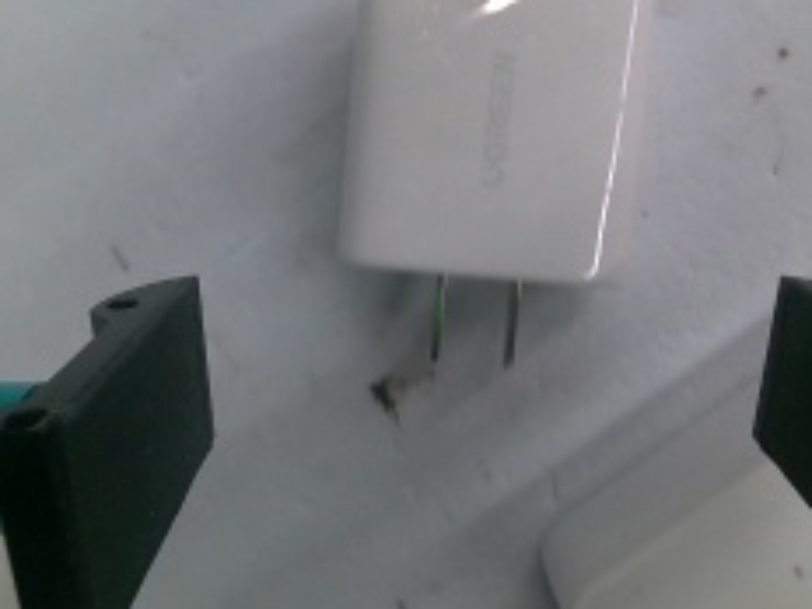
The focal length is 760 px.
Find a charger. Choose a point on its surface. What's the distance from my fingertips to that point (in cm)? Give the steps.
Where the fingertips would meet: pixel (484, 328), depth ≈ 11.2 cm
Charger: pixel (502, 47), depth ≈ 11.3 cm
Ahead = object depth - fingertip depth = 11.3 - 11.2 = 0.1 cm
Right of the fingertips ≈ 0.3 cm
Down from the fingertips ≈ -4.2 cm
Distance = √(ahead² + right² + down²) = √(0.1² + 0.3² + (-4.2)²) = 4.2 cm
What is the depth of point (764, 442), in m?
0.120
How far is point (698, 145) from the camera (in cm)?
14.3
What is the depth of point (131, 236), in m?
0.147
